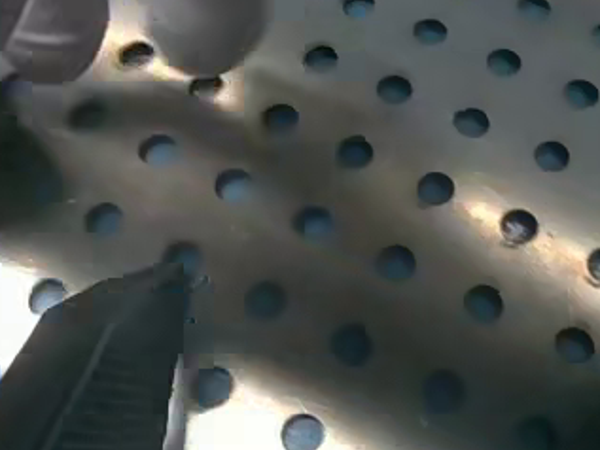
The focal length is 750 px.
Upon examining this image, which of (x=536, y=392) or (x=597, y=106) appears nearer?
(x=536, y=392)

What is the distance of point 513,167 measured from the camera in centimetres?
12.7

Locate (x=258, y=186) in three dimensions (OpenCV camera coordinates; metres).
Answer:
(-0.007, -0.007, 0.126)

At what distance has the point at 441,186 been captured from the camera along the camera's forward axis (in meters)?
0.126

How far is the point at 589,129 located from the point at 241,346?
0.239 ft

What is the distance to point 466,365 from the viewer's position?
0.110 metres

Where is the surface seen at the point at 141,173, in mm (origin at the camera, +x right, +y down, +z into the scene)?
(-27, -9, 128)

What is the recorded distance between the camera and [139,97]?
0.136m

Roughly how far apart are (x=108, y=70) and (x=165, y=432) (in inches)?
2.69

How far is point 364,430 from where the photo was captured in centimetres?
10.6

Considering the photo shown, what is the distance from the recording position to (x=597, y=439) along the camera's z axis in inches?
4.08

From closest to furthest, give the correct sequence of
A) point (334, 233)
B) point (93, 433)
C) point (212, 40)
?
1. point (93, 433)
2. point (212, 40)
3. point (334, 233)

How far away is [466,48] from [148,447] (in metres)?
0.095

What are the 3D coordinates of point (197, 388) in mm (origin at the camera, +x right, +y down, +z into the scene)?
(-15, 24, 110)

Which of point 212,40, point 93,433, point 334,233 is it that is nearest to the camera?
point 93,433

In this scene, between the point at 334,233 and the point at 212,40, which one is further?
the point at 334,233

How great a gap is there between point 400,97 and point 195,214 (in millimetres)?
44

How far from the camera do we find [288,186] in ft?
0.414

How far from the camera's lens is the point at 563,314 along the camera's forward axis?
0.371 feet

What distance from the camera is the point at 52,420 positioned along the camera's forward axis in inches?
2.63

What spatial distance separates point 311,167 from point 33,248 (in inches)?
1.84

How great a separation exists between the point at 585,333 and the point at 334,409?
0.133ft

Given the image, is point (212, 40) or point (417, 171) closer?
point (212, 40)
